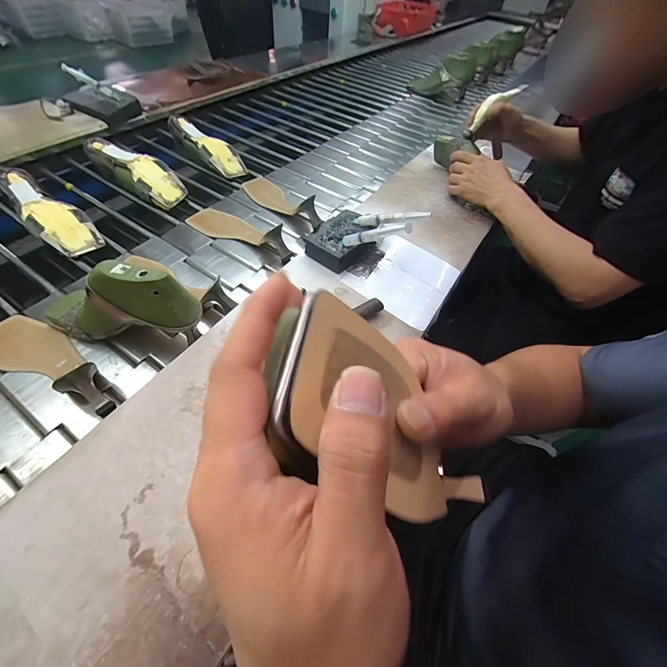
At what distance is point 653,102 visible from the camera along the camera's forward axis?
1.635 ft

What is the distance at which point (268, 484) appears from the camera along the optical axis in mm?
101

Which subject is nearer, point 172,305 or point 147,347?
point 172,305

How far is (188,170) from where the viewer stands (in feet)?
2.72

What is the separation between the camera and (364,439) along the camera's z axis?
97mm

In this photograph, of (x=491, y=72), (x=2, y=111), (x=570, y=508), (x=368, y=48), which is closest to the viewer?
(x=570, y=508)

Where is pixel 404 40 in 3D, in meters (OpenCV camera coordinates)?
(0.440, -1.809, 1.909)

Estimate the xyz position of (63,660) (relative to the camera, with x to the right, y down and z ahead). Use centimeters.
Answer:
(-20.8, 25.2, 23.8)

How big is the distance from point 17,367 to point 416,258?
0.63 meters

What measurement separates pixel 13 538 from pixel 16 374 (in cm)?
24.4

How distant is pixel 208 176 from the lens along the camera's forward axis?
32.07 inches

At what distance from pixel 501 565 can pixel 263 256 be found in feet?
1.93

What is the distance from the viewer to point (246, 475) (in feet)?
0.32

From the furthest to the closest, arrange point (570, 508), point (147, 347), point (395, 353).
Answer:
point (147, 347)
point (570, 508)
point (395, 353)

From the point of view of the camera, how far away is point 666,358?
27.0cm

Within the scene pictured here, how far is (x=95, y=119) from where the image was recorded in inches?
30.76

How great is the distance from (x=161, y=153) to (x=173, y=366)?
0.75 meters

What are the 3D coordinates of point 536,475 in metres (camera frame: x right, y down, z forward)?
(0.224, 0.156, 0.340)

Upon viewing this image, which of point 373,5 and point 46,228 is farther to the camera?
point 373,5

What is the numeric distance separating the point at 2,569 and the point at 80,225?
53.7 centimetres

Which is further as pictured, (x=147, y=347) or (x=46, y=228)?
(x=46, y=228)

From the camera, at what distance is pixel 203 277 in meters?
0.57

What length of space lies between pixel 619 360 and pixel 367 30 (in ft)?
8.04
